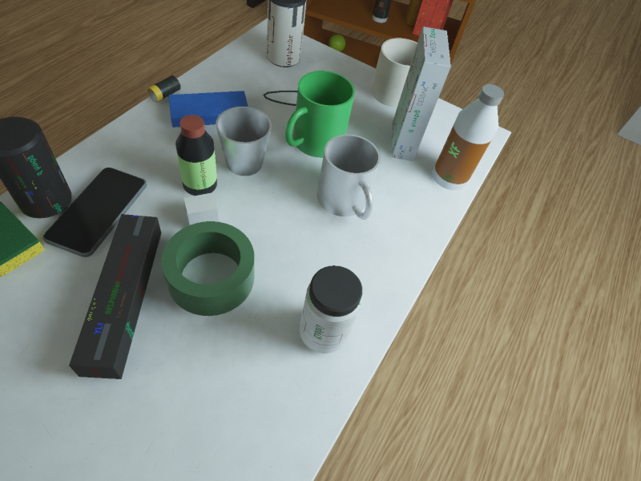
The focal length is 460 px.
Say the depth of the bottle @ x=196, y=156. Approximately 61 centimetres.
For this image, determine the depth of the spot at pixel x=553, y=298. Approximately 140 centimetres.
What is the distance between the camera and the block @ x=201, y=208? Approximately 62 centimetres.
In this picture, how far from the camera is the phone @ x=94, y=212? Approximately 62 centimetres.
Could you check which is nearer to the camera, the mug @ x=344, y=185 or the spot at pixel x=199, y=107? The mug @ x=344, y=185.
So how far away from us is the spot at pixel x=12, y=224 in this picture? Approximately 58 centimetres.
In this picture, how far from the camera is the spot at pixel x=39, y=196? Approximately 58 centimetres.
At what distance from the camera does the spot at pixel x=178, y=279 appear? Approximately 54 centimetres.
